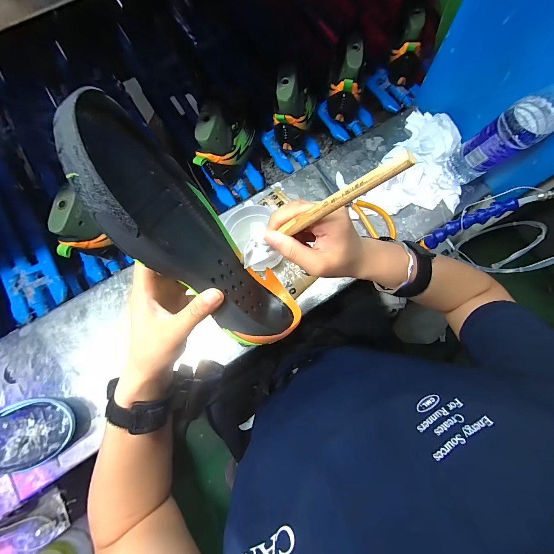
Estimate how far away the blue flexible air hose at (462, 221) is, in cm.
43.4
